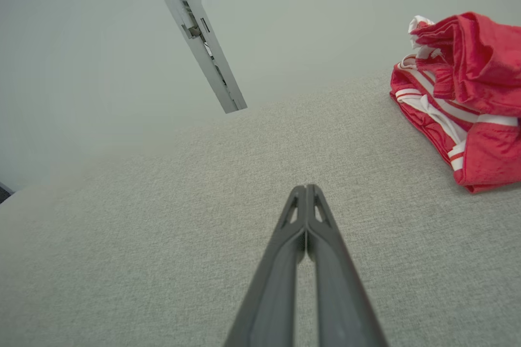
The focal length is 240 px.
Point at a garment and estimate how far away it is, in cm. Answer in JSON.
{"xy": [500, 85], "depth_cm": 15.5}
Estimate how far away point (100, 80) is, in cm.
68.7
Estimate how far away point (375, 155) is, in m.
0.237
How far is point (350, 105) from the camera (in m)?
0.325
